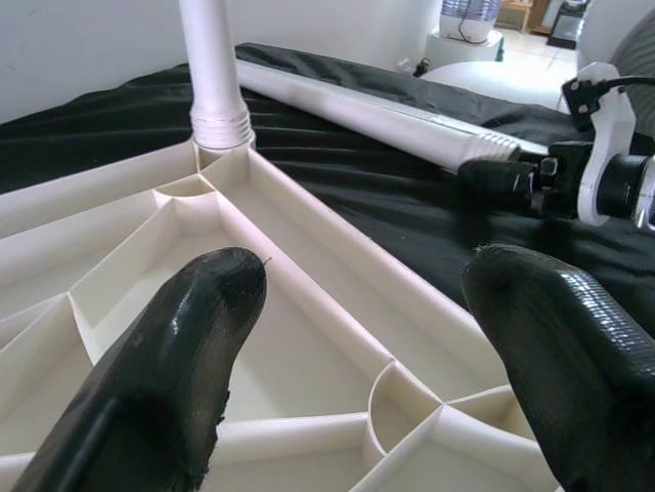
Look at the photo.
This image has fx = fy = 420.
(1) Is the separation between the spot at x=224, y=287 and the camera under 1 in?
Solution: Nope.
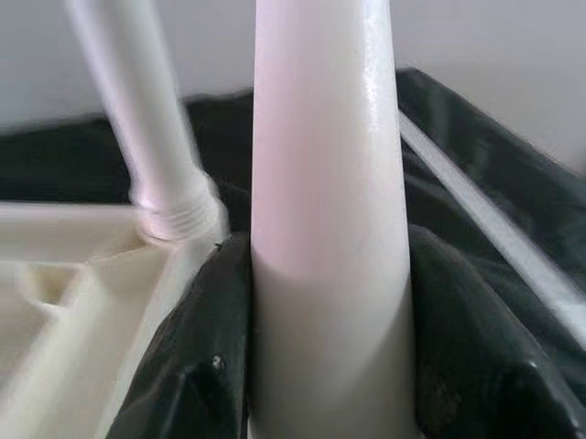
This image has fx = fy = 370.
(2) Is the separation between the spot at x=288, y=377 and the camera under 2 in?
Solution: Nope.
